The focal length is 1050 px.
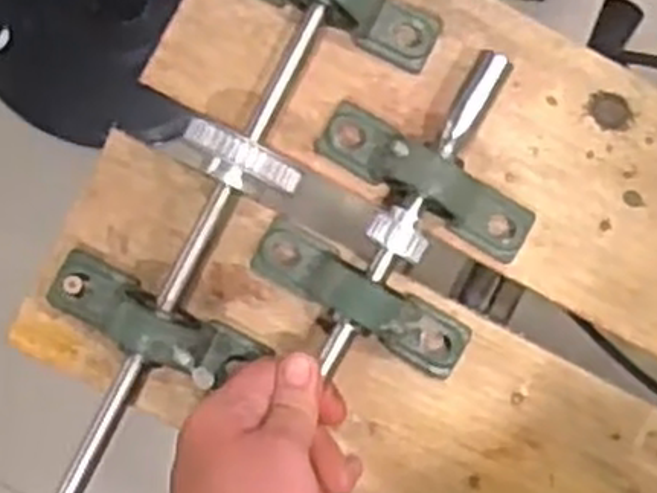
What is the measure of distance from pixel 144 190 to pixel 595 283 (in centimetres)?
25.3

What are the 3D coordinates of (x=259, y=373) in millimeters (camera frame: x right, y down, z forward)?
(-34, 64, 533)

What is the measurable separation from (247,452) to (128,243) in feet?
0.51

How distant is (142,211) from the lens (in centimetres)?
57.9

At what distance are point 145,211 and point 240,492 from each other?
17.7 cm

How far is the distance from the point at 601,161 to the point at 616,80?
0.05 m

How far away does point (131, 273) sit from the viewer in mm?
578

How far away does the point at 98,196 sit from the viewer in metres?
0.58

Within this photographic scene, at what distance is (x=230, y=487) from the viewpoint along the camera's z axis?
1.562 feet

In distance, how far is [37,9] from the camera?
1.31 m

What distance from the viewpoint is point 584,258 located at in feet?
1.89

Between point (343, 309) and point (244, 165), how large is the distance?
8.7cm

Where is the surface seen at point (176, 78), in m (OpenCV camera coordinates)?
(-0.084, -0.092, 0.578)

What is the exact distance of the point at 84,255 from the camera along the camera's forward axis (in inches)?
22.48

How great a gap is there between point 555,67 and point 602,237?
3.86 inches

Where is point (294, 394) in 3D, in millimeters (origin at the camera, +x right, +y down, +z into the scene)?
(-17, 74, 527)

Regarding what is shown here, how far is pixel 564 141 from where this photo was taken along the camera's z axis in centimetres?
57.7

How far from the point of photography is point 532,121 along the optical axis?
0.58m
